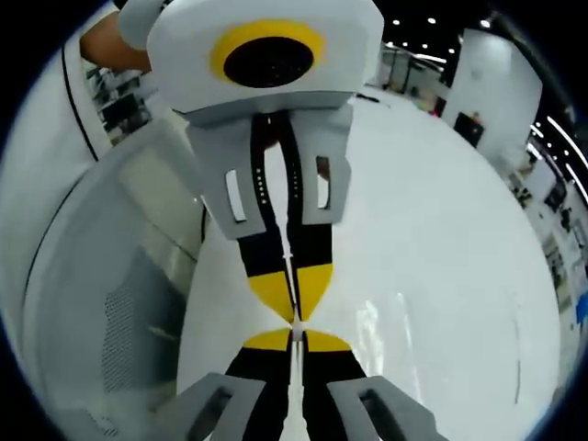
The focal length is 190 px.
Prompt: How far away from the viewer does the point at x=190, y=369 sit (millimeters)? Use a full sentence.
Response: The camera is separated from the point at x=190, y=369 by 147 millimeters.

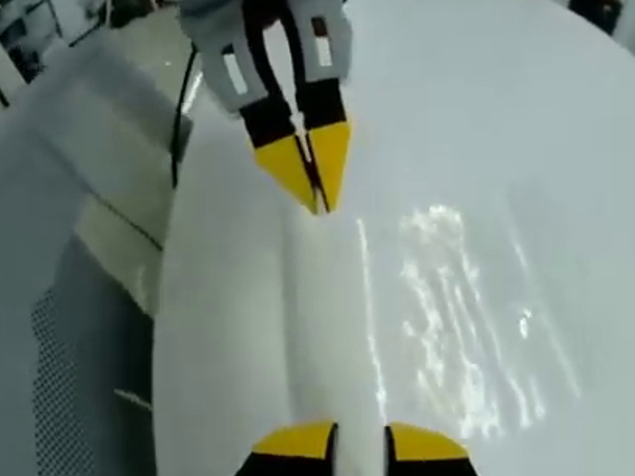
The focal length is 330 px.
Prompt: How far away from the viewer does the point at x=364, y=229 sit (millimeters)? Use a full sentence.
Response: The camera is separated from the point at x=364, y=229 by 235 millimeters.

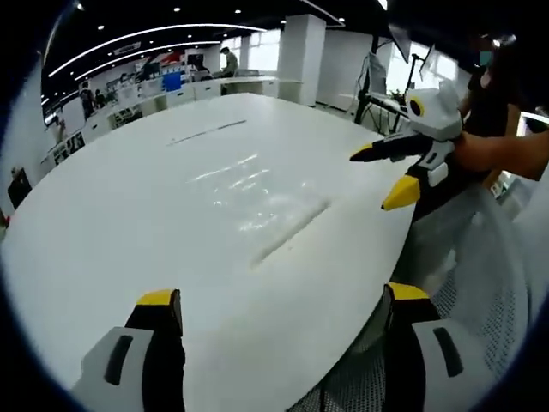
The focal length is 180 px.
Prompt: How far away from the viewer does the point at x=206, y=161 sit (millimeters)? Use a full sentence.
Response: The camera is separated from the point at x=206, y=161 by 367 millimeters.

